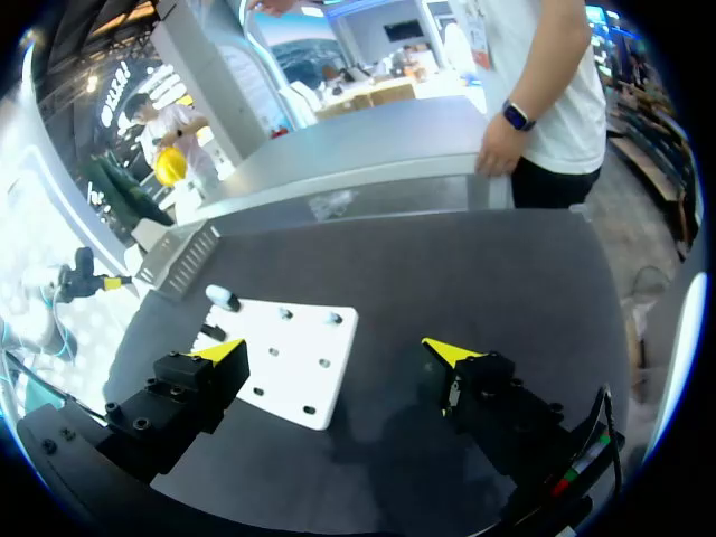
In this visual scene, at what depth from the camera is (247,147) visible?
8.481ft

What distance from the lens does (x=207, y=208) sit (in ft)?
3.026

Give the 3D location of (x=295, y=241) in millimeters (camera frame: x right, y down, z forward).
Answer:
(-96, -40, 460)

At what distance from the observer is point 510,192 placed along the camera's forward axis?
448 millimetres

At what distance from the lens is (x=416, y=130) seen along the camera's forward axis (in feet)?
2.024

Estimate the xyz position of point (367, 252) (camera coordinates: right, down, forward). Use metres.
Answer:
(0.036, -0.015, 0.370)

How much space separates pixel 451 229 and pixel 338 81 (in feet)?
13.685

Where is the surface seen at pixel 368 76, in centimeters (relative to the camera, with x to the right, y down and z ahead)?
(41.2, -318.6, 315.0)

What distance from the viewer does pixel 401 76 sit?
3.144m

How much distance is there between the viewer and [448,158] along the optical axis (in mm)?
455

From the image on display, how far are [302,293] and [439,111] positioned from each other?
0.797 m

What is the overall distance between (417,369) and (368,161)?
0.511 metres

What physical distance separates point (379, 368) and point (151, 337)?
591 mm

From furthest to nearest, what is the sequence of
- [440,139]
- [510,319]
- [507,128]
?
[440,139] → [507,128] → [510,319]

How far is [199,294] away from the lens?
0.474 m

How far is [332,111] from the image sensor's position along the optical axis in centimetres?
264.6

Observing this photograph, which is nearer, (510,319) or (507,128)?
(510,319)

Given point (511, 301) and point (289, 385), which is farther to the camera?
point (289, 385)

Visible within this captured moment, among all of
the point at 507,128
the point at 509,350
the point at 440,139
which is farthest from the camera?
the point at 440,139

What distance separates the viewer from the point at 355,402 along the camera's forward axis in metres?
0.227

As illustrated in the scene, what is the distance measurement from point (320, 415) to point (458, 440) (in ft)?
0.493

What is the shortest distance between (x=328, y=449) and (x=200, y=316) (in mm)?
374
